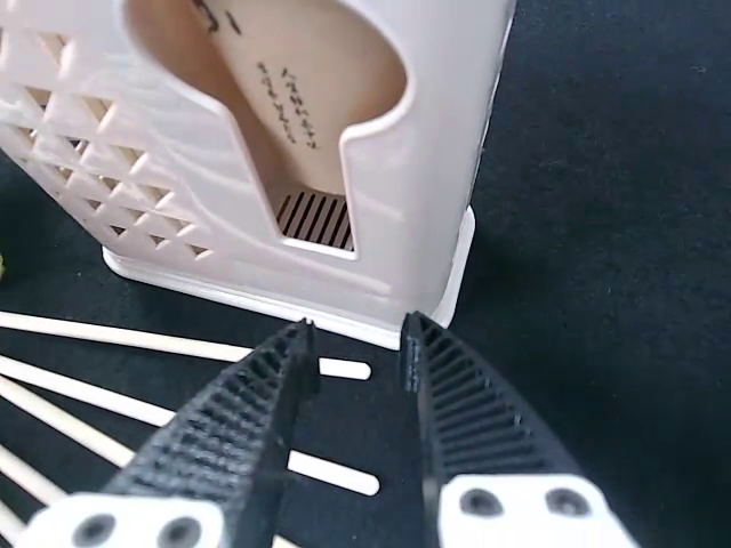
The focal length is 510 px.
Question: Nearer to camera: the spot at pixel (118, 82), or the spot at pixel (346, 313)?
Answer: the spot at pixel (118, 82)

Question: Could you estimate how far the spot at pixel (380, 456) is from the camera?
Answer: 6.8 inches

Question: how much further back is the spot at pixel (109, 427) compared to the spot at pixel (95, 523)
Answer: 4.3 inches

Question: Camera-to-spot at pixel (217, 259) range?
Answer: 7.1 inches

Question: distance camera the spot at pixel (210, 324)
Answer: 7.8 inches

